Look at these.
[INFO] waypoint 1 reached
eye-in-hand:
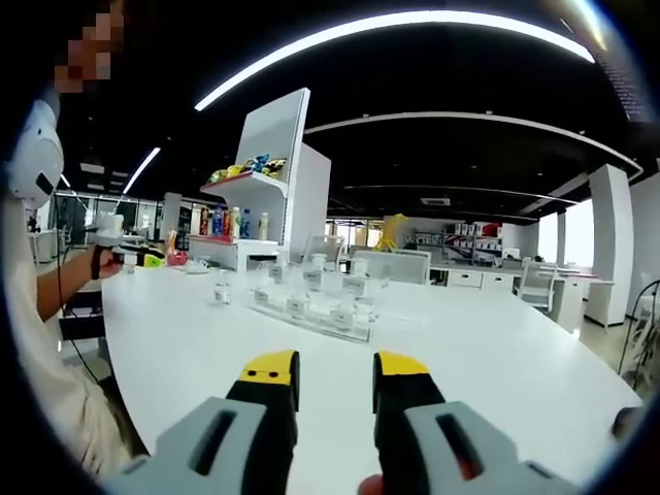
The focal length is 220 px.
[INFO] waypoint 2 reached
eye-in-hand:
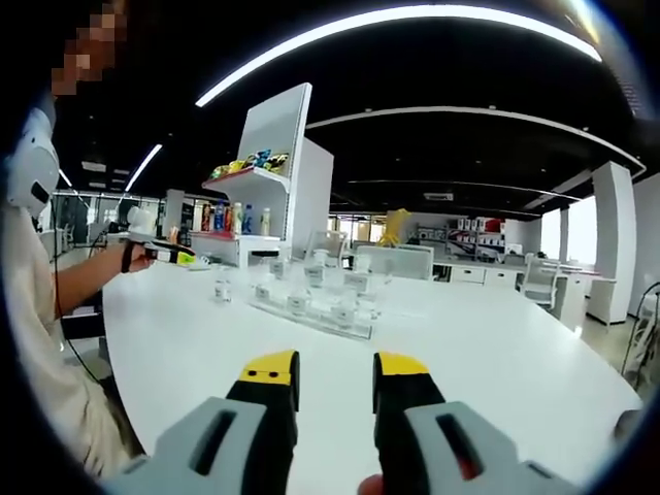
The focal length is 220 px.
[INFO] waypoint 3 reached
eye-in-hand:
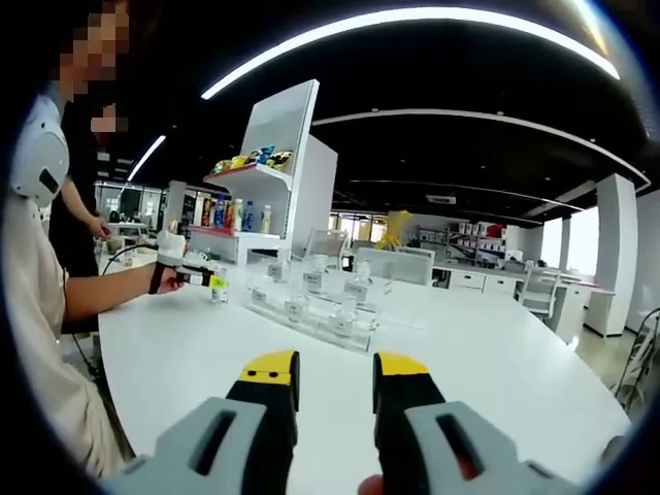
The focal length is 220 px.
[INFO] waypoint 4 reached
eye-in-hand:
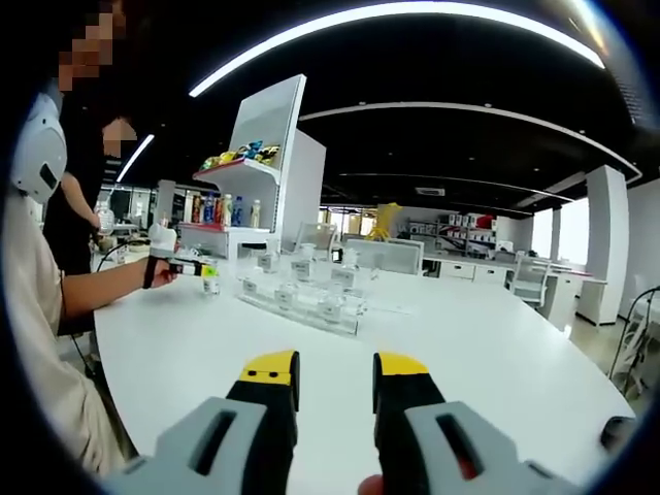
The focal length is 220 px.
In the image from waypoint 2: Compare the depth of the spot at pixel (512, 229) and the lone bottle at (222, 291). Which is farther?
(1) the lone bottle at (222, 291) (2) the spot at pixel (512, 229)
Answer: 2
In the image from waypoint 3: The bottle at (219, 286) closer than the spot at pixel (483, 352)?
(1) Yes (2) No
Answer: 2
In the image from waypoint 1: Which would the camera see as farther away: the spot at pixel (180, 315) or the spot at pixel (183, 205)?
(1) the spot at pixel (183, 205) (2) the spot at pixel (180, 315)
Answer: 1
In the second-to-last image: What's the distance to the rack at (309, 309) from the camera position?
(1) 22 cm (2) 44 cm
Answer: 2
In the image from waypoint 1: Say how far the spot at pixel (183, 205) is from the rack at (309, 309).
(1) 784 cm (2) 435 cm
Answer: 1
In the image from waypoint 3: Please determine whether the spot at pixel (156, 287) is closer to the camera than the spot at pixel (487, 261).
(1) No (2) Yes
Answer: 2
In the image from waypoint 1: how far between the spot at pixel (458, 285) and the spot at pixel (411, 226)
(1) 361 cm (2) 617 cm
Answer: 1
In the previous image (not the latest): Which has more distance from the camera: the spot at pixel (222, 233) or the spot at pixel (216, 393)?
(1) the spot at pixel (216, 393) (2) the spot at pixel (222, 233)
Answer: 2
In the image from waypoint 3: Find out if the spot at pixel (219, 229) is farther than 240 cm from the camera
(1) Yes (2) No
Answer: 2
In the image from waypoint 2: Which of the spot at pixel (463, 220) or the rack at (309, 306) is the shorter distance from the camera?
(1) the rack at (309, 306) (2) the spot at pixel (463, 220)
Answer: 1
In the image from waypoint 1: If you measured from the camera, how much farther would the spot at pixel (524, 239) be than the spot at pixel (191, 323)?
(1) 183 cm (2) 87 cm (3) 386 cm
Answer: 3
